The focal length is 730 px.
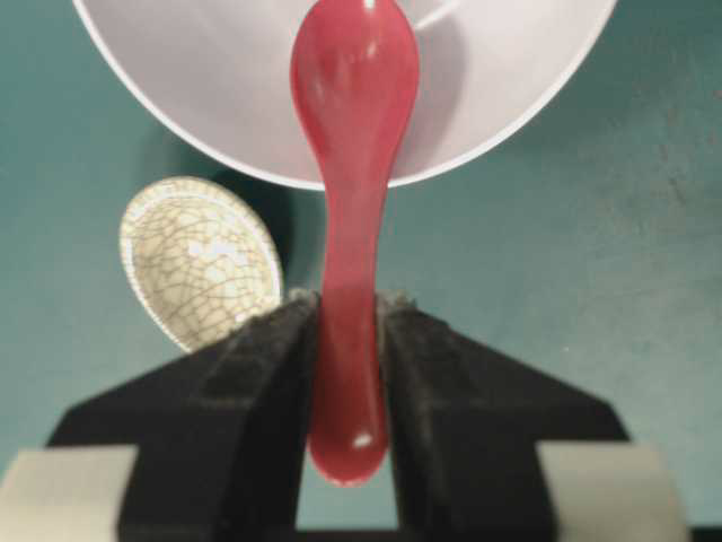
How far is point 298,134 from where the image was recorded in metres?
0.226

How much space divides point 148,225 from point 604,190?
172mm

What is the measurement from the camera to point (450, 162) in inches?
8.09

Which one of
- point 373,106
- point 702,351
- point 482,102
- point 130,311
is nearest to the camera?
point 373,106

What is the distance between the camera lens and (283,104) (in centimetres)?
23.1

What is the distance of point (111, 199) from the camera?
1.008 ft

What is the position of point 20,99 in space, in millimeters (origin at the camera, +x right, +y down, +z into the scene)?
(-135, -73, 295)

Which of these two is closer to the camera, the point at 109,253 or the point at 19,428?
the point at 109,253

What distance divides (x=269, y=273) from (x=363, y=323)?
0.132 meters

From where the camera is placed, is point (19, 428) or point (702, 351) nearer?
point (702, 351)

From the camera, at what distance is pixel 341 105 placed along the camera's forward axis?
0.179 m

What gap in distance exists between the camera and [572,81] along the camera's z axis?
25.5 cm

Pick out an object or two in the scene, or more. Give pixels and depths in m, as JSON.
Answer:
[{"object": "spoon", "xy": [352, 226], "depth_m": 0.168}]

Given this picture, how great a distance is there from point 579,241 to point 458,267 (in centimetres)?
4.7

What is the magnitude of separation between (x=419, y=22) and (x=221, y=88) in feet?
0.219

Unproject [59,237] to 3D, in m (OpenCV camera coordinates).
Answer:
(-0.130, -0.019, 0.321)

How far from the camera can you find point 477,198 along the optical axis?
0.280 meters

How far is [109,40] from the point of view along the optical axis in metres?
0.202
